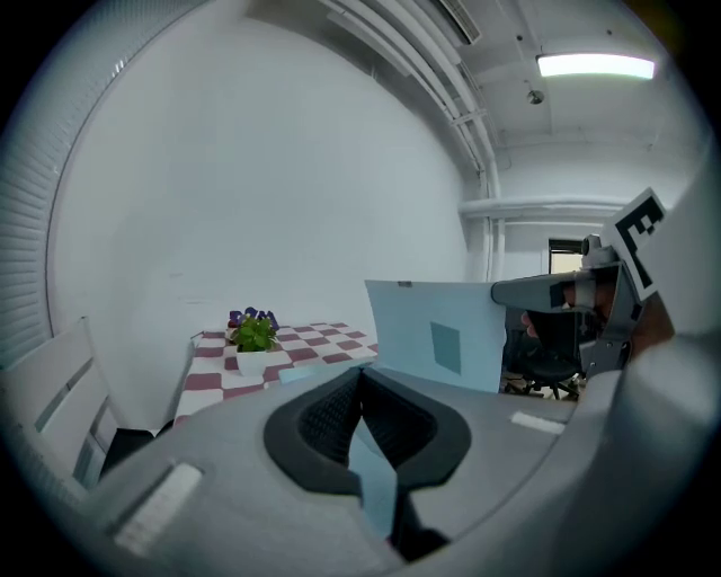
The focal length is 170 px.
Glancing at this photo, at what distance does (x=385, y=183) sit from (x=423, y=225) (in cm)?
50.1

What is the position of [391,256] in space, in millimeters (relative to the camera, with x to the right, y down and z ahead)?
(210, -220, 1084)

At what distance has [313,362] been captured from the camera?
0.432 meters

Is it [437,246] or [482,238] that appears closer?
[437,246]

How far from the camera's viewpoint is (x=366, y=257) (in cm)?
95.1

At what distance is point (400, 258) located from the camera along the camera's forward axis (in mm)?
1148

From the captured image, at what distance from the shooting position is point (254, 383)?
30.1cm

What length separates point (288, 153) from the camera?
0.599 m

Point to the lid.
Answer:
[439,337]

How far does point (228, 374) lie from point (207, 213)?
0.551 metres

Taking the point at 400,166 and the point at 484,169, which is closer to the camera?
the point at 400,166

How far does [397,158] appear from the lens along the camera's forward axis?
1027 millimetres

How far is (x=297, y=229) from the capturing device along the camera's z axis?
688mm

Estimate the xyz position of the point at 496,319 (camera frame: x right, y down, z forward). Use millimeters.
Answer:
(154, 33, 160)

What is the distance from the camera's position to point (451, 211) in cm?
166.9

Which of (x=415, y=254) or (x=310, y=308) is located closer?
(x=310, y=308)

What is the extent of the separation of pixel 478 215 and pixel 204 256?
2569 mm

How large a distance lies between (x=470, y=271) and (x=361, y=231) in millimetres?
1999
